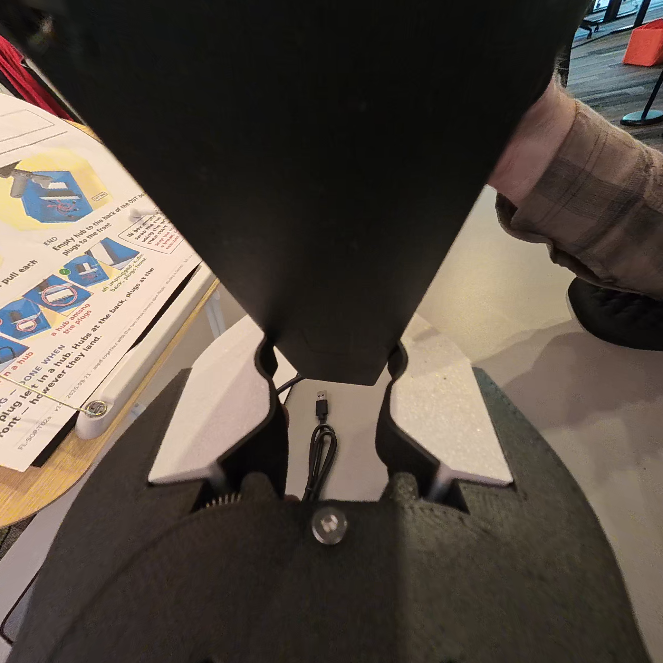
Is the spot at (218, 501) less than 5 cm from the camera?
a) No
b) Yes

a

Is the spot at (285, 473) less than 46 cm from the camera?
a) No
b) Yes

b

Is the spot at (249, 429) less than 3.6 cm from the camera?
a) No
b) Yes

a

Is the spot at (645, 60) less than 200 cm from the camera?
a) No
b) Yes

a

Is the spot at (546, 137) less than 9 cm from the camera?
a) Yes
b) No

b

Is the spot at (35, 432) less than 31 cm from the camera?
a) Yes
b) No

a

